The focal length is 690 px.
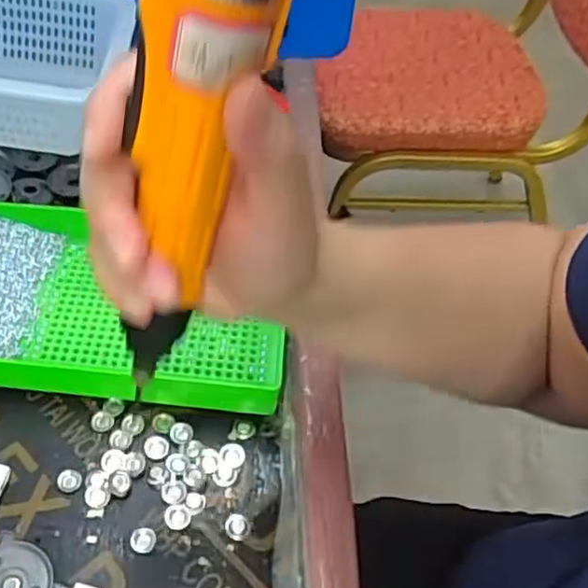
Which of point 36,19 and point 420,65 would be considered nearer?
point 36,19

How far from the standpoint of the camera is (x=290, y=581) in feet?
1.233

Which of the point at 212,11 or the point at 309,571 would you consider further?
the point at 309,571

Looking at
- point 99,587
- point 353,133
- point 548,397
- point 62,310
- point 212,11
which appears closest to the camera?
point 212,11

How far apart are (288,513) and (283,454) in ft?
0.123

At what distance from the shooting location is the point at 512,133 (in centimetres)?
113.5

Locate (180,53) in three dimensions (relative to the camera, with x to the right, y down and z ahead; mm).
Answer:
(-37, -75, 217)

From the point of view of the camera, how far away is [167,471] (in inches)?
16.19

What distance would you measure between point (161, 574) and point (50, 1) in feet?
1.742

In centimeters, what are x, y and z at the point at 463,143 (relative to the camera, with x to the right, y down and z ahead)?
(24.9, -22.7, 111.6)

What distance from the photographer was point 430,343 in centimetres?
37.0

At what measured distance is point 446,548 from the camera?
508mm

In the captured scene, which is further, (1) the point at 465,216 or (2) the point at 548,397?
(1) the point at 465,216

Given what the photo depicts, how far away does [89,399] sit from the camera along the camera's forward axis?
1.433 feet

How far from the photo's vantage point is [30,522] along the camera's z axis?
38.5 cm

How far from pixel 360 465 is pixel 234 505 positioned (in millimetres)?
827

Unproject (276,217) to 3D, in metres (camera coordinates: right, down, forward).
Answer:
(-0.007, -0.027, 0.253)

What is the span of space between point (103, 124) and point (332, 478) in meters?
0.258

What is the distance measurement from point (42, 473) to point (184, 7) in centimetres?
30.3

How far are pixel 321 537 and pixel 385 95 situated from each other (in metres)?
0.895

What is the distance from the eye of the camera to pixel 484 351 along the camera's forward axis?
386 mm

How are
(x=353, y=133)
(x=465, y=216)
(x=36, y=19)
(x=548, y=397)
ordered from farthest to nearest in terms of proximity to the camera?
(x=465, y=216) → (x=353, y=133) → (x=36, y=19) → (x=548, y=397)

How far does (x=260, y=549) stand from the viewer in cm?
38.9
